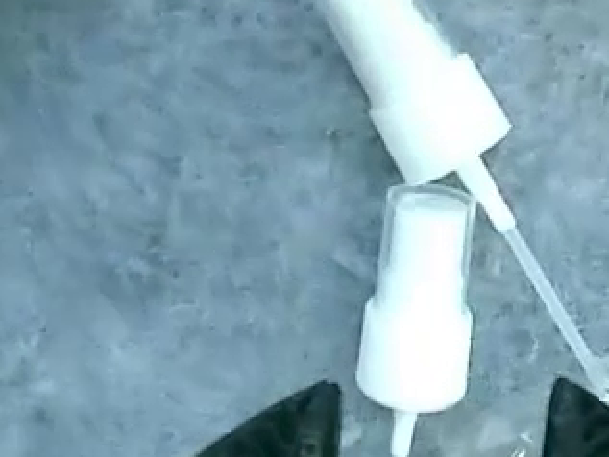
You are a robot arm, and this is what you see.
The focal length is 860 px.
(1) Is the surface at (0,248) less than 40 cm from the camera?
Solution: Yes.
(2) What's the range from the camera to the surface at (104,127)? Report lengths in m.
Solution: 0.191 m.
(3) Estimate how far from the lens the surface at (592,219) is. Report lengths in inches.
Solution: 7.0 in.
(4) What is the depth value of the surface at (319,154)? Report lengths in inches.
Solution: 7.3 in.
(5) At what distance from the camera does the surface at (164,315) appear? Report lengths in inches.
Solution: 7.7 in.
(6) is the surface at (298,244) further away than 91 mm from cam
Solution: Yes.
